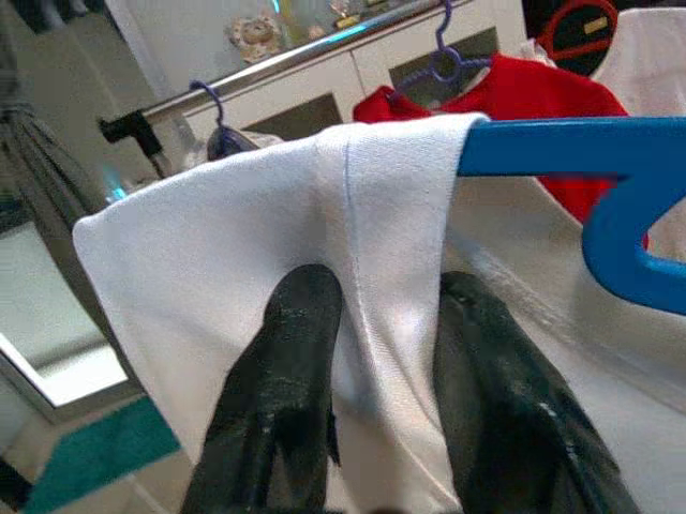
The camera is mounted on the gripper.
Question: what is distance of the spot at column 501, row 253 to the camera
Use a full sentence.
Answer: The camera sees the spot at column 501, row 253 at a depth of 99 millimeters.

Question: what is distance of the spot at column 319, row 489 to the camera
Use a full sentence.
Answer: The camera sees the spot at column 319, row 489 at a depth of 67 millimeters.

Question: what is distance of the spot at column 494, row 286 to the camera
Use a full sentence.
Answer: The camera sees the spot at column 494, row 286 at a depth of 100 millimeters.

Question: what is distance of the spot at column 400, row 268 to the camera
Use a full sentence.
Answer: The camera sees the spot at column 400, row 268 at a depth of 83 millimeters.

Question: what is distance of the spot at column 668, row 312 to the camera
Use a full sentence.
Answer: The camera sees the spot at column 668, row 312 at a depth of 80 millimeters.

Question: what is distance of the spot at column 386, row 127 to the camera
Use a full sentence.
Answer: The camera sees the spot at column 386, row 127 at a depth of 77 millimeters.

